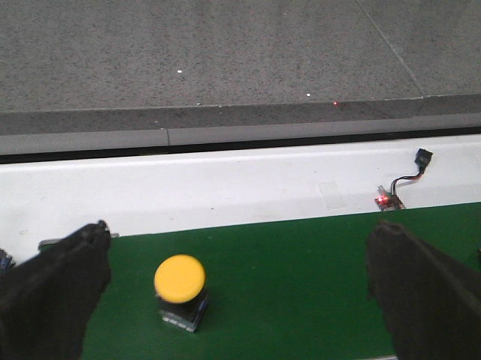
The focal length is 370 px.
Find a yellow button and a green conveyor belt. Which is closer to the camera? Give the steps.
Yellow button: at (179, 279), depth: about 27.0 cm
Green conveyor belt: at (286, 285), depth: about 36.3 cm
Compare the depths: 27.0 < 36.3
Answer: yellow button
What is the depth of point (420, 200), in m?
0.526
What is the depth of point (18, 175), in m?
0.512
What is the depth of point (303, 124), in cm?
56.0
